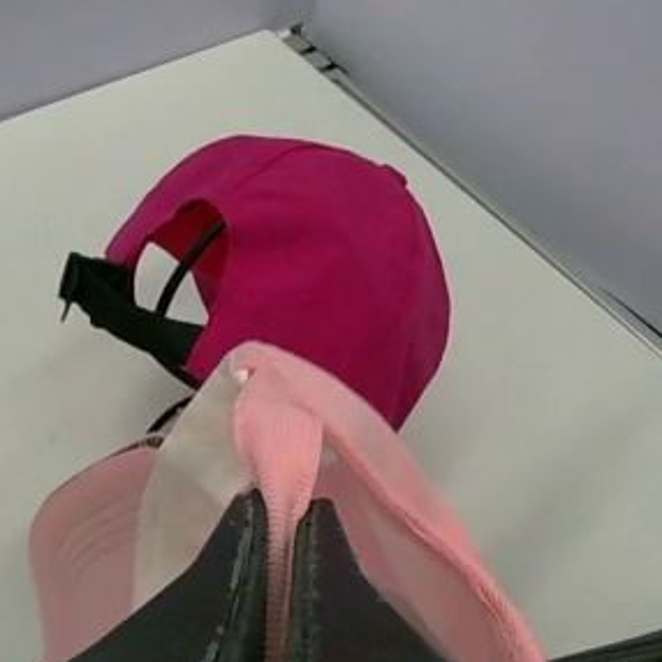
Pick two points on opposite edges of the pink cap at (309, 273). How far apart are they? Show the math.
Actual size ≈ 15.4 cm
Edges: (119, 233), (447, 303)
Apparent size = sqrt((447 - 119)^2 + (303 - 233)^2) = 335 px
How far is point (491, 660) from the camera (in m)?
0.176
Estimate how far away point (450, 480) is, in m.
0.606
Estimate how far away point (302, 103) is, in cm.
79.9
